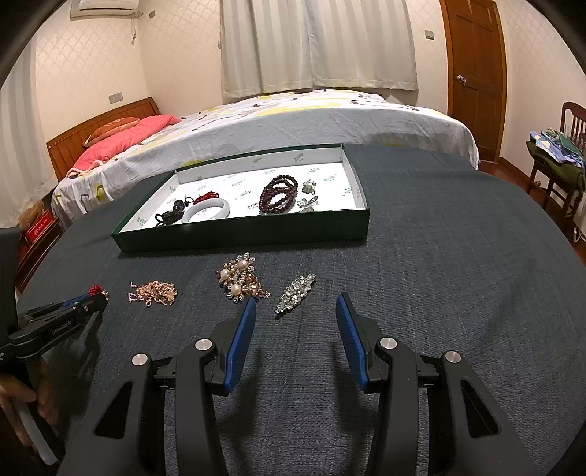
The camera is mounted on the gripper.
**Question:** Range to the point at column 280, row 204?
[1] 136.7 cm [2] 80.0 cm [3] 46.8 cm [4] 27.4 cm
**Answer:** 4

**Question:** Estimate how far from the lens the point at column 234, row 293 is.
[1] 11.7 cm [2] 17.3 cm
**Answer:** 2

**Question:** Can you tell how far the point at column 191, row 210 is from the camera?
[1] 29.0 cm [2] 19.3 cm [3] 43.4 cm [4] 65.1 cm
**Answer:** 1

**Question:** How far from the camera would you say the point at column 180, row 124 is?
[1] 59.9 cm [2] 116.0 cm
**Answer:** 2

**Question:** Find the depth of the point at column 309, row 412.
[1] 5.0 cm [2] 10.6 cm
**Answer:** 2

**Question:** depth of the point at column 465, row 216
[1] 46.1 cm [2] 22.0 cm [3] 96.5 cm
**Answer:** 2

